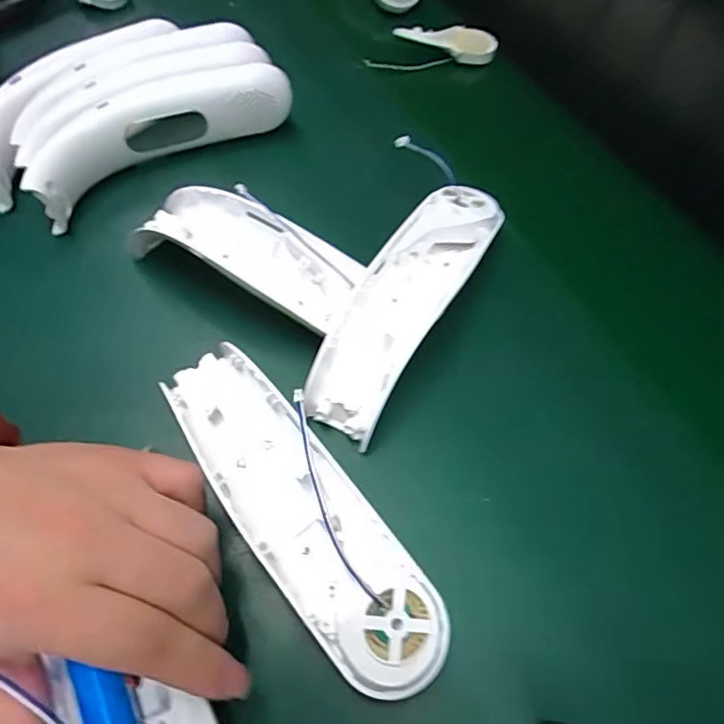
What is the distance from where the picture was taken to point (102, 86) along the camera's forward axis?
37.8cm

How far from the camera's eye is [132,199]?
0.397 meters

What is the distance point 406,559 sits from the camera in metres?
0.236

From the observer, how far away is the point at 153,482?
0.722 ft

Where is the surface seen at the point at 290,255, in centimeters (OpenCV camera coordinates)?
(-4.4, -6.6, 32.4)

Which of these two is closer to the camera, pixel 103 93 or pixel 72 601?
pixel 72 601

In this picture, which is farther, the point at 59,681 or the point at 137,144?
the point at 137,144

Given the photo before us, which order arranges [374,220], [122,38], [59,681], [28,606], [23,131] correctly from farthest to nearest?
1. [374,220]
2. [122,38]
3. [23,131]
4. [59,681]
5. [28,606]

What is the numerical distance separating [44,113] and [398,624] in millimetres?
391

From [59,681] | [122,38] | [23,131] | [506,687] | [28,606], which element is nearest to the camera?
[28,606]

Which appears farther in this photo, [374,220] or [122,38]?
[374,220]

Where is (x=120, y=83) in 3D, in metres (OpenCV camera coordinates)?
(-0.172, -0.198, 0.378)

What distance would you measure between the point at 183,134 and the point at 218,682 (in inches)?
14.08

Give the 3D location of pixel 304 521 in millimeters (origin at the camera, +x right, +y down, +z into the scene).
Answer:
(-27, 75, 248)

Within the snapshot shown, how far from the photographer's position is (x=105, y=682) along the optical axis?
0.664ft

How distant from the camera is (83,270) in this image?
1.210 ft

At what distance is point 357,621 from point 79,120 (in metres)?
0.359

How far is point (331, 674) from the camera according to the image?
242 millimetres

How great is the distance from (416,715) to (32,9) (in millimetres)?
656

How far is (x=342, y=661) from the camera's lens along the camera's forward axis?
21.8 centimetres

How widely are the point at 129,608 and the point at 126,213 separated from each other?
0.995ft

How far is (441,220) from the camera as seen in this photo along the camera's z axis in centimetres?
33.6

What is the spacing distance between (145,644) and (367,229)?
1.300ft
